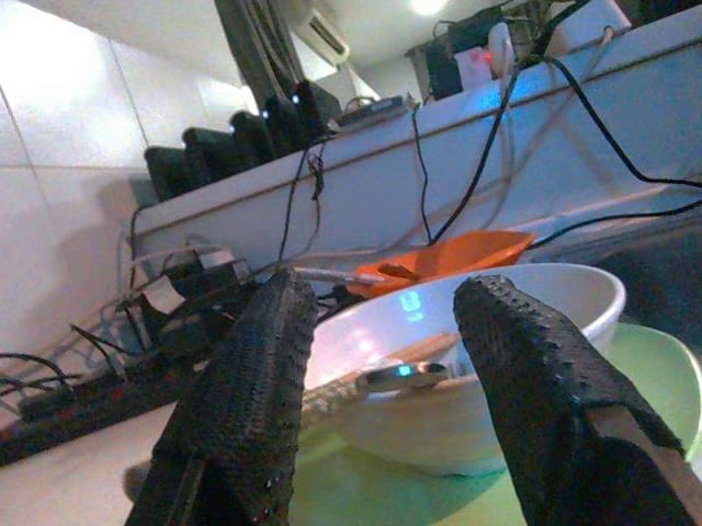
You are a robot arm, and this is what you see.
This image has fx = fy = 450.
The distance between the lens and the spot at (399, 469) is 0.20m.
Measured point to point, the spot at (337, 507) and the spot at (545, 53) are 0.59m apart.
The spot at (271, 470) appears at a camera distance of 0.06m.
The image puts the spot at (512, 460) at a depth of 0.07m.
Of the pair the spot at (545, 53) and the spot at (337, 507), the one farther out is the spot at (545, 53).
